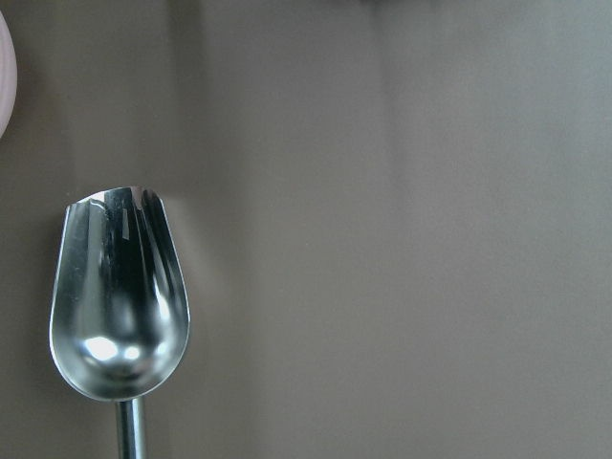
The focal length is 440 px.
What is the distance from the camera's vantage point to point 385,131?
1.067 ft

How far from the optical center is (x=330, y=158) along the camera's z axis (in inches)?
12.88

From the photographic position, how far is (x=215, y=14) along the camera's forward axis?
32.2cm

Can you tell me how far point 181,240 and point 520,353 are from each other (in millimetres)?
270

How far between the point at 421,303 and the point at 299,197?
0.12m

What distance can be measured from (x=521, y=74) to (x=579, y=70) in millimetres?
41

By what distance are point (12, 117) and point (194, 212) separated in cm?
15.3

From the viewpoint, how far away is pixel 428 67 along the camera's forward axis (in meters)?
0.32

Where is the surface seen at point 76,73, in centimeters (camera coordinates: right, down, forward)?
(-17.1, -11.5, 32.7)

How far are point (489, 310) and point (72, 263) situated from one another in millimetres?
302

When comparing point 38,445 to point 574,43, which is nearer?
point 574,43

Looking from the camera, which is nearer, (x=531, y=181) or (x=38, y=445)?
(x=531, y=181)

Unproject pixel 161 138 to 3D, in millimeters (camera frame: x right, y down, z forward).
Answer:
(-109, -67, 328)

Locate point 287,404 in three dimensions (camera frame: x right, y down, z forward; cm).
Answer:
(-1.5, 13.5, 33.9)

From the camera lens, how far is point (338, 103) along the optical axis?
32.5 centimetres

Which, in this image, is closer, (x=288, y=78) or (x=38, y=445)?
(x=288, y=78)

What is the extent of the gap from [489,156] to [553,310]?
12.5cm

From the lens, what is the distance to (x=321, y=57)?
0.32 meters

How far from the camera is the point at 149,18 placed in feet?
1.06

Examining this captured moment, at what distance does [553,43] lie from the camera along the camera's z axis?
0.32 m

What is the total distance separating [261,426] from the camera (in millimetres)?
341
